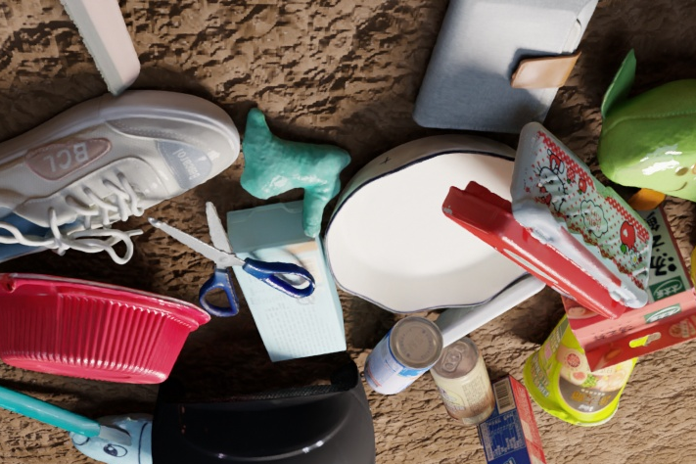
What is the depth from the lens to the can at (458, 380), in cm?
99.6
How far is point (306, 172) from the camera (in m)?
0.681
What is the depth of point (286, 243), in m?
0.784
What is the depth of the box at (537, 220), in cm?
71.9
